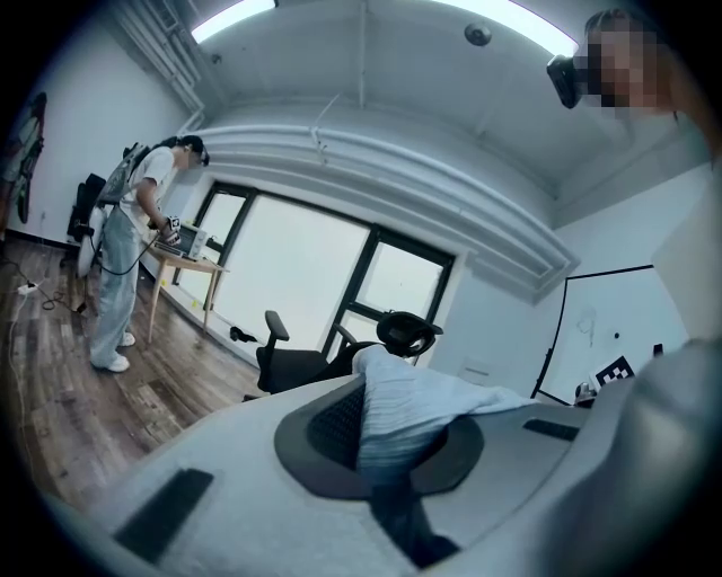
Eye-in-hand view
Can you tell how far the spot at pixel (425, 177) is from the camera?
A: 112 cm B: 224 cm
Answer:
A
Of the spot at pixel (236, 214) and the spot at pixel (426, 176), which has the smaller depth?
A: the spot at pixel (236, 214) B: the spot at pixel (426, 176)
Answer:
B
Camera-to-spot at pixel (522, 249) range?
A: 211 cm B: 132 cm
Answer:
B
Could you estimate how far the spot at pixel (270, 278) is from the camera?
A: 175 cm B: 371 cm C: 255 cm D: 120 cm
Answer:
A
